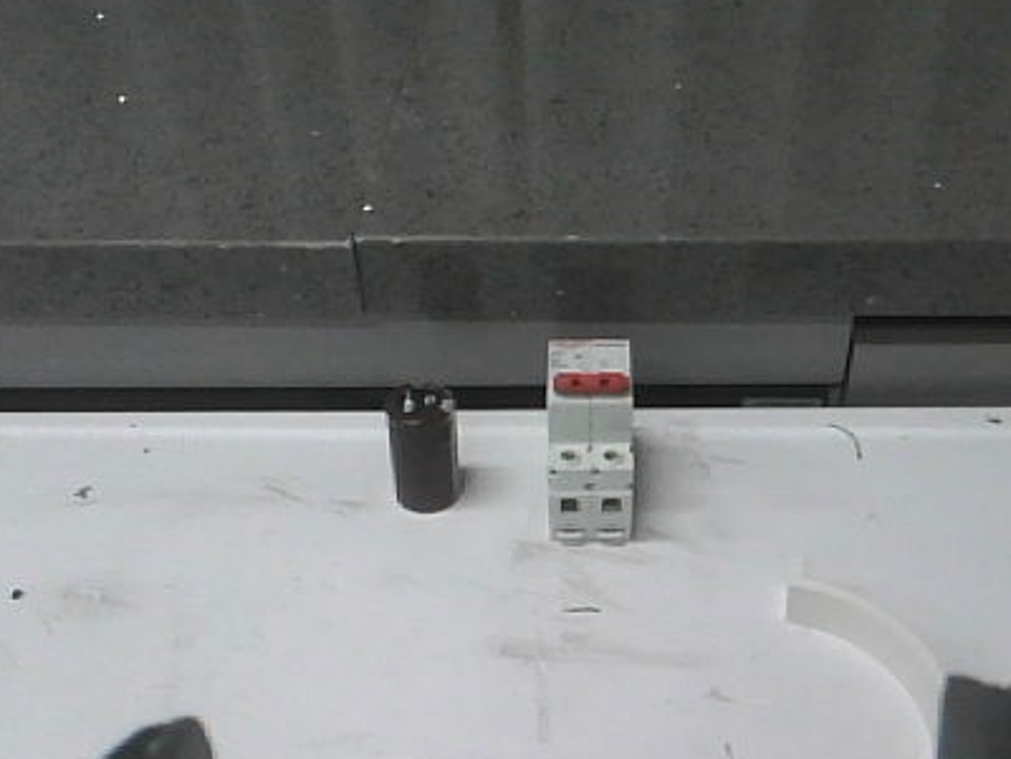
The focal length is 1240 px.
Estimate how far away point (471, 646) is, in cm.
49.0
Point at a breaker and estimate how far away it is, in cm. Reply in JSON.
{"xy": [587, 373], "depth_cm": 50.7}
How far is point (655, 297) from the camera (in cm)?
55.8
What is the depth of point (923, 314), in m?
0.56
